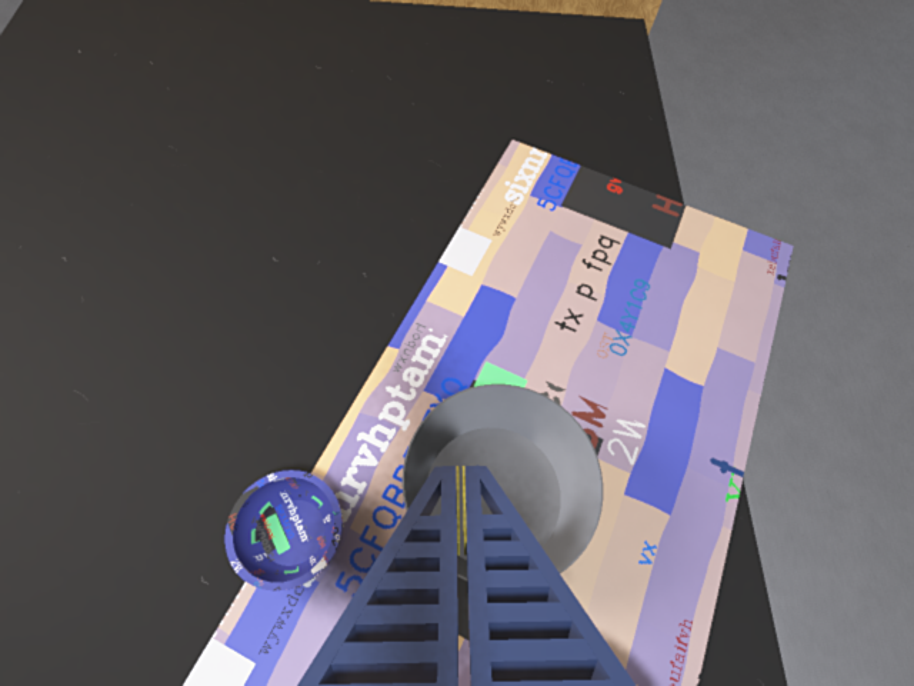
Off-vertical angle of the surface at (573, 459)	15 degrees
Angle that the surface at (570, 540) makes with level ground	76 degrees
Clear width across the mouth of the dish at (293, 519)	2 inches
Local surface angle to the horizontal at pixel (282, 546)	0 degrees
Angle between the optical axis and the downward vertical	26 degrees
